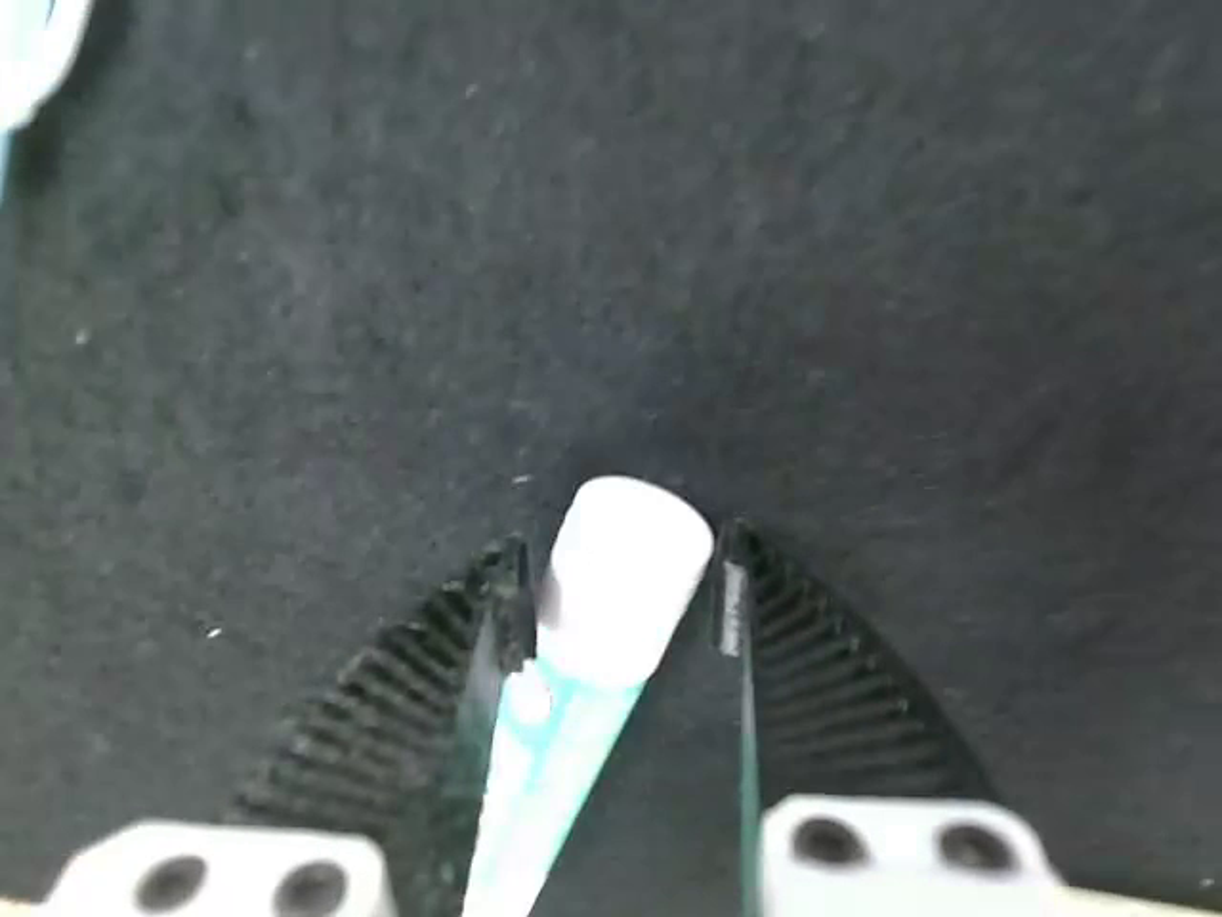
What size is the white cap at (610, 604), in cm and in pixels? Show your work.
Physical size ≈ 3.0 cm
Endpoints: (580, 679), (657, 487)
Size in pixels = √((657 − 580)² + (679 − 487)²) = 207 px
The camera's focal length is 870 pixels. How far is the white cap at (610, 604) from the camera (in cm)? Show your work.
Distance = focal length × physical size ÷ size in pixels = 870 × 3.0 ÷ 207 = 12.6 cm
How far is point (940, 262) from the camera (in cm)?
10.6
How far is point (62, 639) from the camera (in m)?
0.14
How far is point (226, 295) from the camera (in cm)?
11.3
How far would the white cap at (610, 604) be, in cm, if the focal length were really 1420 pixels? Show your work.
Distance = focal length × physical size ÷ size in pixels = 1420 × 3.0 ÷ 207 = 20.6 cm
